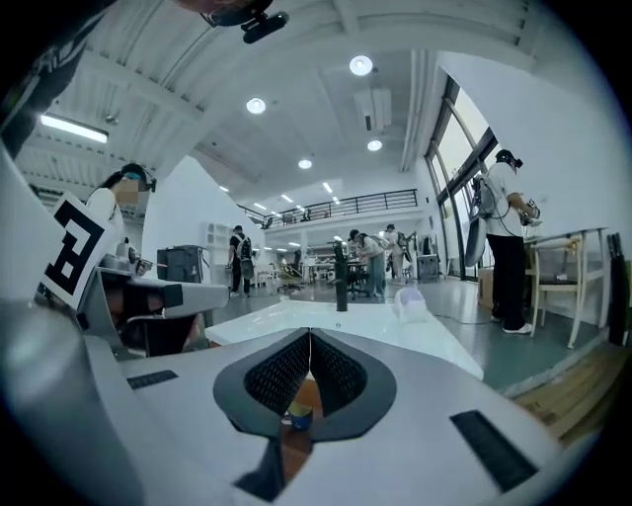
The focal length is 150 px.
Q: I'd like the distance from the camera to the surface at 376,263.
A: 2.654 meters
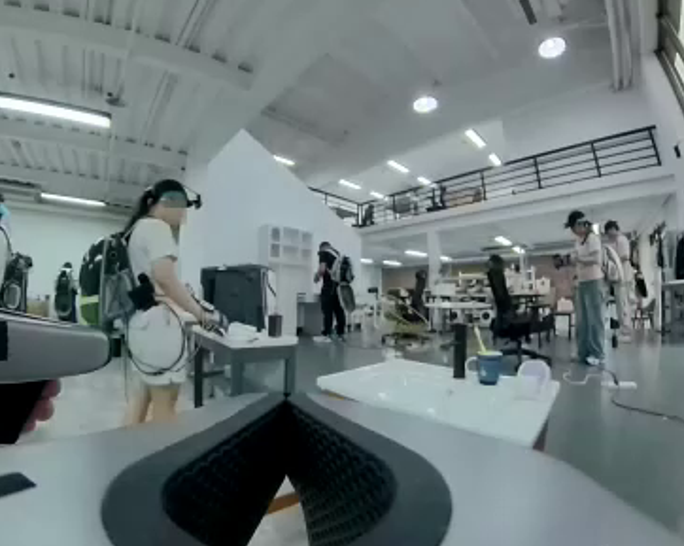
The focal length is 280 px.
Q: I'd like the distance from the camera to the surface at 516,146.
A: 5.598 meters
